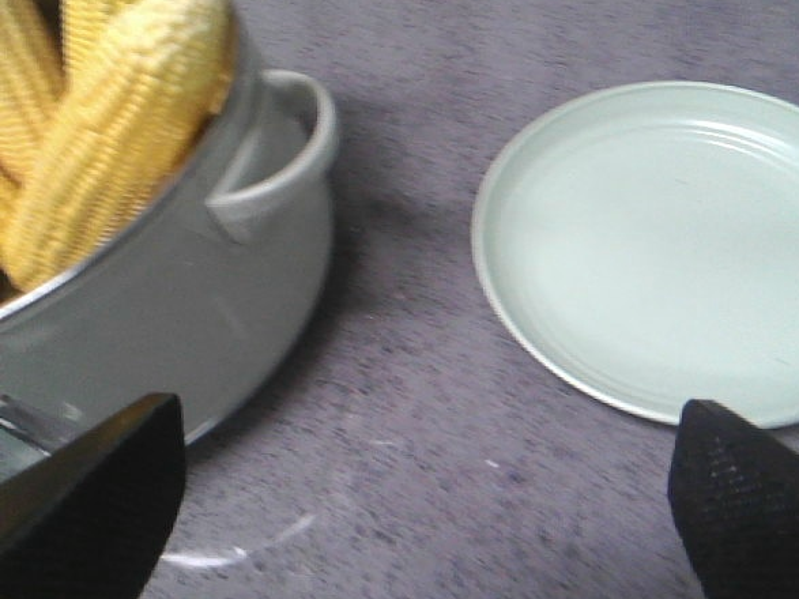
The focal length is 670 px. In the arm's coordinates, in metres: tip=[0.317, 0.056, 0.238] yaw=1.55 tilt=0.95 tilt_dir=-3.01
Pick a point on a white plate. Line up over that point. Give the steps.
White plate: pixel (673, 230)
Where the gripper would land: (518, 589)
Error right in the image ≈ 0.089 m
Error up in the image ≈ 0.168 m
Image right, in the arm's axes = (cos(yaw), sin(yaw)) = (cos(1.55), sin(1.55)) = (0.021, 1.000)
Image up, in the arm's axes = (-sin(yaw), cos(yaw)) = (-1.000, 0.021)
Move = error right * image right + error up * image up = 0.089 * (0.021, 1.000) + 0.168 * (-1.000, 0.021) = (-0.166, 0.093) m
Goal = tip + move = (0.317, 0.056) + (-0.166, 0.093) = (0.151, 0.149) m
Distance to move = sqrt((-0.166)^2 + 0.093^2) = 0.190 m
Lined up before the move (within 0.02 m)? 0.190 >= 0.02, so no
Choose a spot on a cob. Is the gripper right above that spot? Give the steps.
Cob: pixel (131, 115)
Where the gripper would land: (518, 589)
Error right in the image ≈ -0.114 m
Error up in the image ≈ 0.132 m
Image right, in the arm's axes = (cos(yaw), sin(yaw)) = (cos(1.55), sin(1.55)) = (0.021, 1.000)
Image up, in the arm's axes = (-sin(yaw), cos(yaw)) = (-1.000, 0.021)
Move = error right * image right + error up * image up = -0.114 * (0.021, 1.000) + 0.132 * (-1.000, 0.021) = (-0.134, -0.111) m
Goal = tip + move = (0.317, 0.056) + (-0.134, -0.111) = (0.183, -0.055) m
Distance to move = sqrt((-0.134)^2 + (-0.111)^2) = 0.174 m
Lined up (within 0.02 m)? 0.174 >= 0.02, so no
